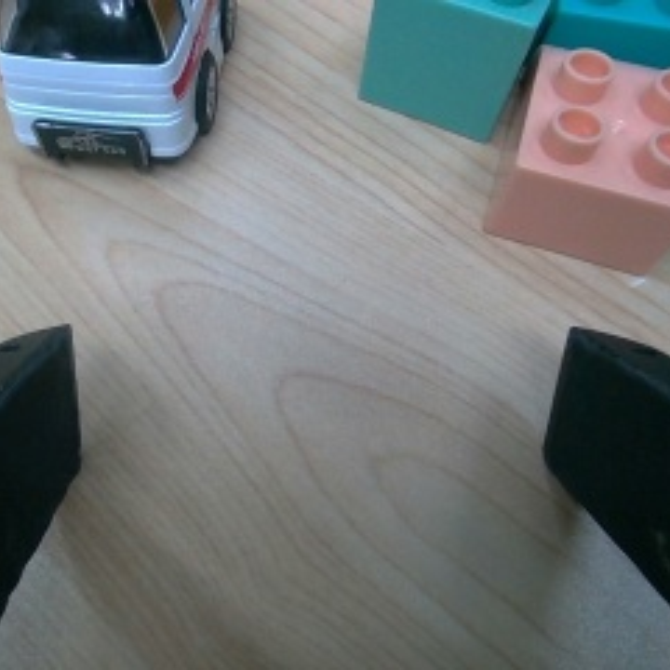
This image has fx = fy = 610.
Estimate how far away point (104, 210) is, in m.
0.13
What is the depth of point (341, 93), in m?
0.14
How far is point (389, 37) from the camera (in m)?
0.13
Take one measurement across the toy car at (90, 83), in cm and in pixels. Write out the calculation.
Real span: about 4.4 cm
Endpoints: (4, 83), (219, 83)
Span in pixels = 219 - 4 = 215 px
